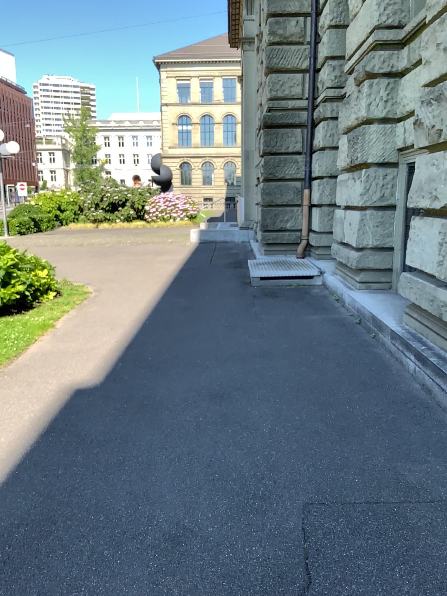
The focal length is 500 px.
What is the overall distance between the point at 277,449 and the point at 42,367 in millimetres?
2315

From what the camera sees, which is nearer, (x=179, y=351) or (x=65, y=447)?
(x=65, y=447)

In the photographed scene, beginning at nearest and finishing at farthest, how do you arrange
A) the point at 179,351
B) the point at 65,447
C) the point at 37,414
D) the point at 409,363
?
the point at 65,447 → the point at 37,414 → the point at 409,363 → the point at 179,351

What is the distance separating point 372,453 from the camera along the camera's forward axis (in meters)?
2.82

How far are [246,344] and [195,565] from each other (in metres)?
2.80

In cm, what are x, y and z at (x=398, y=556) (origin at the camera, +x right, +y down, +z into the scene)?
(73, 110, 206)

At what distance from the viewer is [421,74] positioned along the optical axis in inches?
164

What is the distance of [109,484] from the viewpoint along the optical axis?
2.58 m

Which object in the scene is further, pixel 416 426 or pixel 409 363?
pixel 409 363

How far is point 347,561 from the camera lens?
2045 millimetres

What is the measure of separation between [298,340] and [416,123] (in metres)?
2.19

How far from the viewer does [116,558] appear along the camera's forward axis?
2.08 meters

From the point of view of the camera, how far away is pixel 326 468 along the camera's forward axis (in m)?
2.69

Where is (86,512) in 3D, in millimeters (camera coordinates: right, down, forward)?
(-646, 1045, 2359)

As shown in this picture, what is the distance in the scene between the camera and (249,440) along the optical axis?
301 centimetres

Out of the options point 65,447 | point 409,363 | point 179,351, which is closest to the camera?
point 65,447

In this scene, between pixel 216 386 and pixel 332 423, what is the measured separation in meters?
0.99

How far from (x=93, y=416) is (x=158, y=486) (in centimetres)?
98

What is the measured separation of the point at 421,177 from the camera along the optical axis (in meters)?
4.22

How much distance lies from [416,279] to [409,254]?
303mm

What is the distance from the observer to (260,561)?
206cm

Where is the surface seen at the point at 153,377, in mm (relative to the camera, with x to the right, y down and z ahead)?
(-558, 694, 4035)

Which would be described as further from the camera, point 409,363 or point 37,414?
point 409,363
